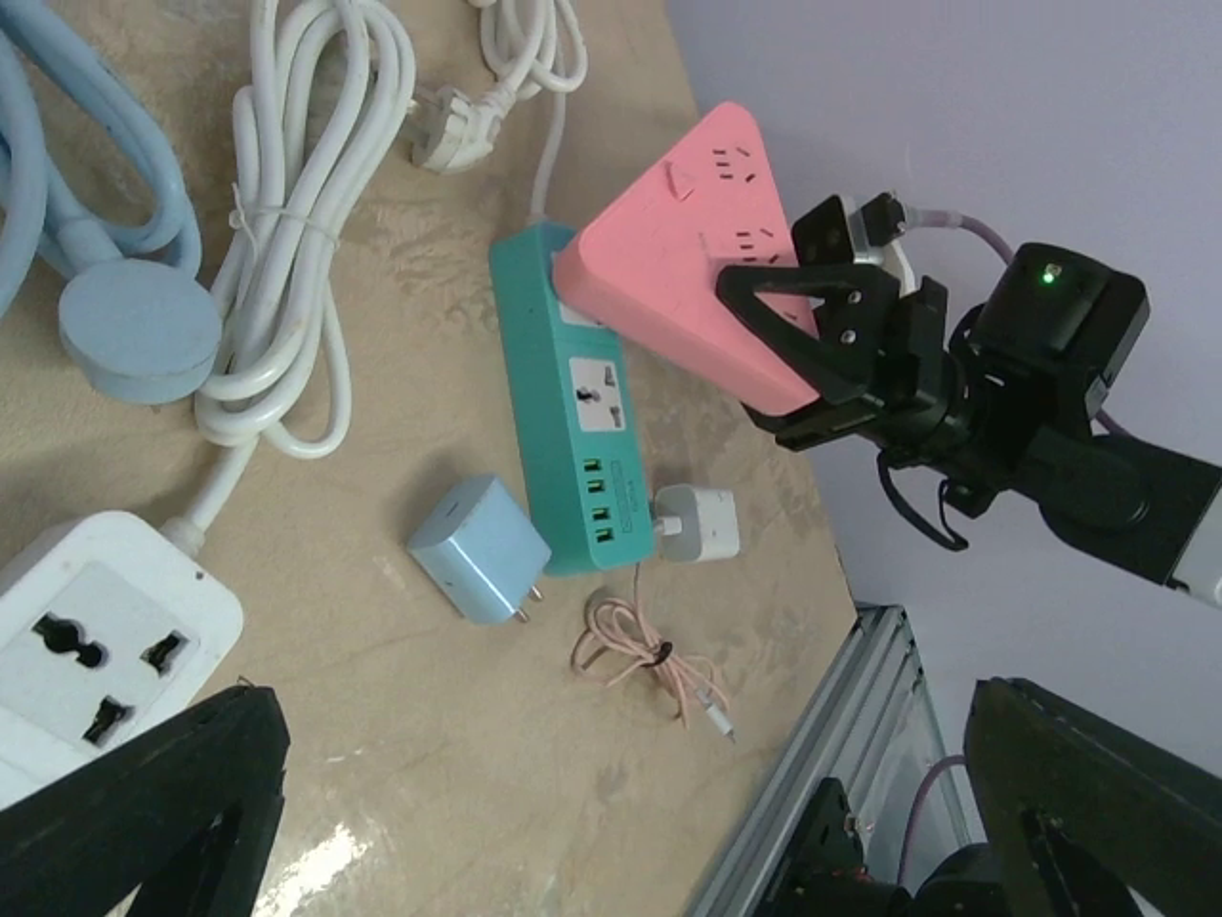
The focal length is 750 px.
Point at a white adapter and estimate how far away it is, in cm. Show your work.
Pixel: (694, 516)
Opposite edges: (693, 487), (700, 561)
Size in the image = sqrt((700 - 693)^2 + (561 - 487)^2) = 74 px
Real size ≈ 4.0 cm
Depth = focal length * real size / size in the image = 750 * 4.0 / 74 = 40.5 cm
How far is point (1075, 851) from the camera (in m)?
0.077
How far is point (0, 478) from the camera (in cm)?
19.0
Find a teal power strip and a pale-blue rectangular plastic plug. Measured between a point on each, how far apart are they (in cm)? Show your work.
Teal power strip: pixel (587, 495), depth ≈ 32.7 cm
Pale-blue rectangular plastic plug: pixel (478, 543), depth ≈ 27.8 cm
Offset across the image ≈ 4.2 cm
Depth offset = 32.7 - 27.8 = 4.9 cm
Total distance = sqrt(offset across the image^2 + depth offset^2) = sqrt(4.2^2 + 4.9^2) = 6.5 cm
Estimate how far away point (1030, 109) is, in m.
0.511
